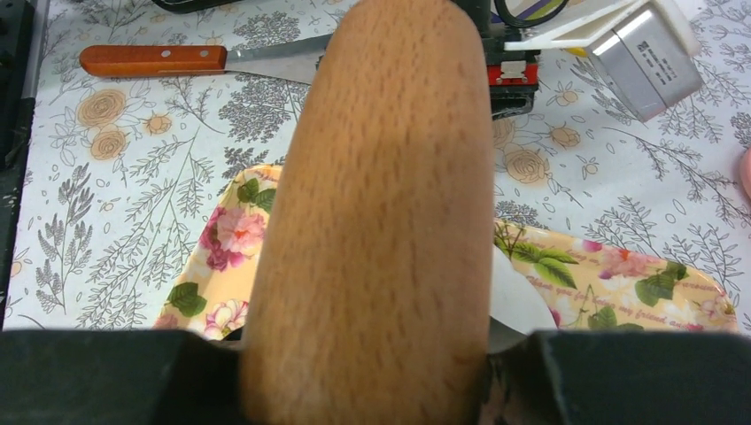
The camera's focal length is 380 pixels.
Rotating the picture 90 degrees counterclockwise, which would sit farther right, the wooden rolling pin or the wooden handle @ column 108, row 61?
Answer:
The wooden rolling pin
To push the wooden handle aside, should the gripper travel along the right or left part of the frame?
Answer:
Left
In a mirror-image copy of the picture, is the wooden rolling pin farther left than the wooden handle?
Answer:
Yes
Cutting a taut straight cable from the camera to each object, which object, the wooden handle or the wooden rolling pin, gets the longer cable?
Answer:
The wooden handle
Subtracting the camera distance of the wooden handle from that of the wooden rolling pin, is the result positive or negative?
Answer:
Negative
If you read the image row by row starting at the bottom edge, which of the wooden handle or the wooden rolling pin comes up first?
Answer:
The wooden rolling pin
